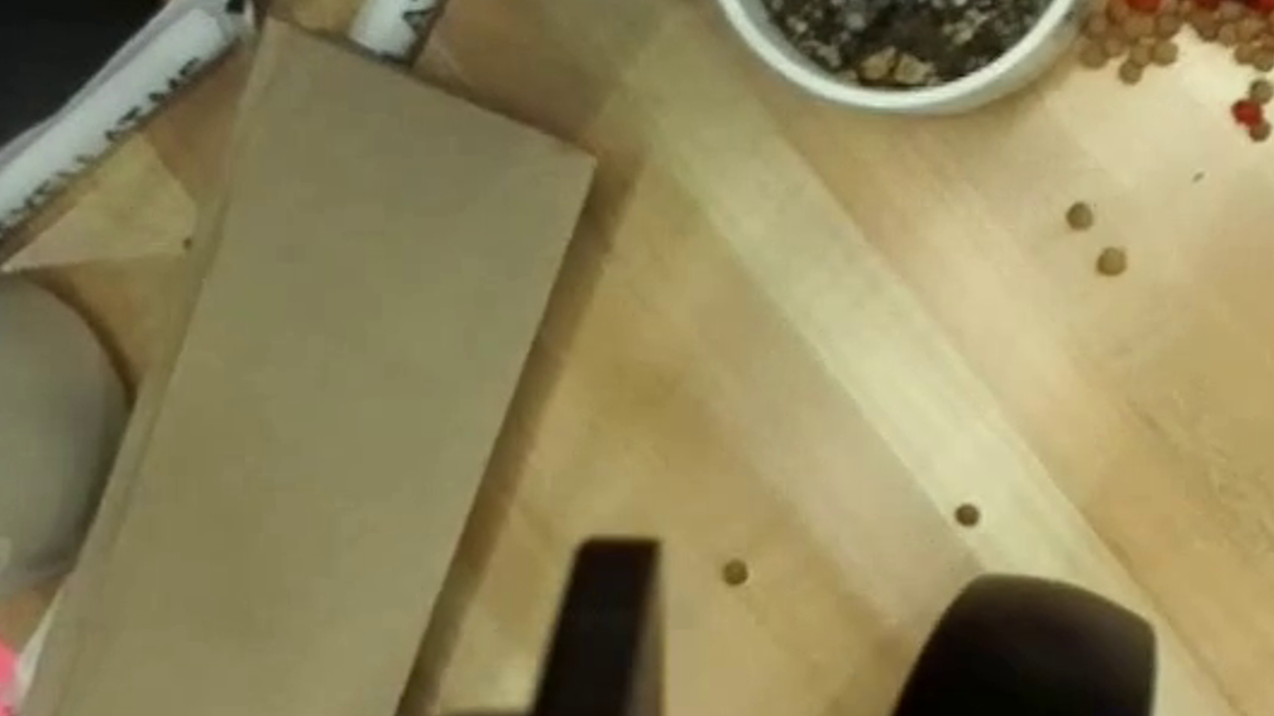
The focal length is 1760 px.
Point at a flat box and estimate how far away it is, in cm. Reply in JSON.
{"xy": [318, 392], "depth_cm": 41.7}
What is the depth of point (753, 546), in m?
0.428
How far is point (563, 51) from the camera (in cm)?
42.6
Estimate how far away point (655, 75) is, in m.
0.422
